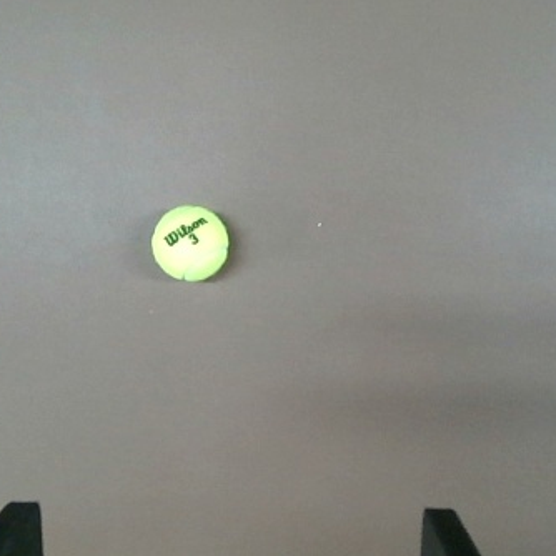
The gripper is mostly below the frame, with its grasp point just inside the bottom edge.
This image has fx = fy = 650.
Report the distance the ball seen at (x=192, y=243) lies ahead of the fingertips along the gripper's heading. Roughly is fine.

41 centimeters

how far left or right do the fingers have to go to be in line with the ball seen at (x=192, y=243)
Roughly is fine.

6 centimeters to the left

